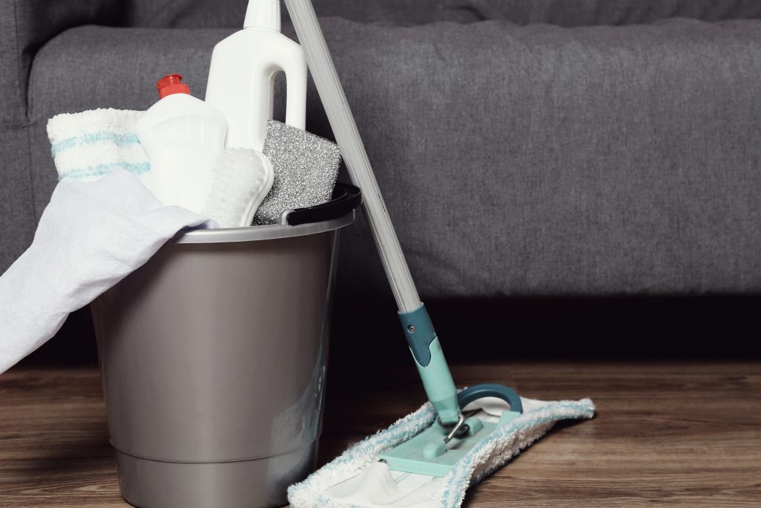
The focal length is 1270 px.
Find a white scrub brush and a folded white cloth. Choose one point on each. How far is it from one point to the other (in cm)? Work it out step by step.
White scrub brush: at (238, 187), depth ~ 136.3 cm
Folded white cloth: at (97, 144), depth ~ 142.2 cm
Difference in the image plane ~ 17.2 cm
Depth difference = 142.2 - 136.3 = 5.9 cm
Straight-line distance = sqrt(difference in the image plane**2 + depth difference**2) = sqrt(17.2**2 + 5.9**2) = 18.2 cm
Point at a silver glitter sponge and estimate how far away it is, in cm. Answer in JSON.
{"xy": [296, 170], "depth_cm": 143.7}
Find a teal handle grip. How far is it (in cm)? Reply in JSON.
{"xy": [431, 364], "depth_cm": 155.4}
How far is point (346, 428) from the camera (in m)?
1.665
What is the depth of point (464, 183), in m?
1.730
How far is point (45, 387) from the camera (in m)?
1.810
